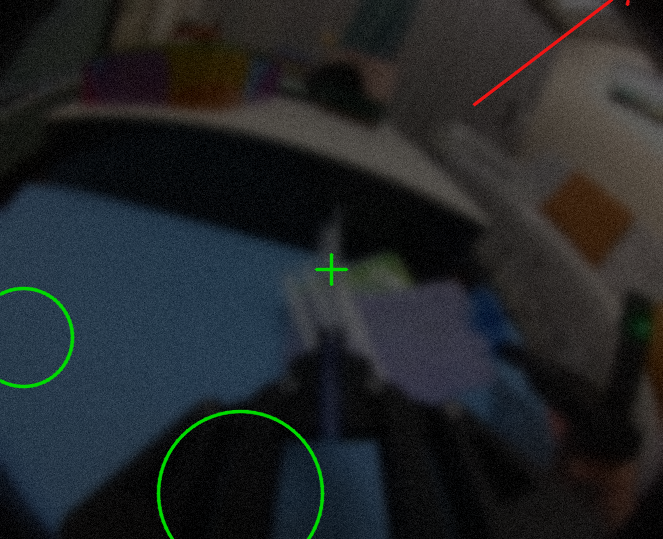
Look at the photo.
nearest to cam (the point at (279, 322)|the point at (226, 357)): the point at (226, 357)
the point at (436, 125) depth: 170.0 cm
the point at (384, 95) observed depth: 60.4 cm
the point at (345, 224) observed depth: 22.3 cm
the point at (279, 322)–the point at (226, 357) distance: 4.7 cm
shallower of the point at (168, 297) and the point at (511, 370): the point at (168, 297)
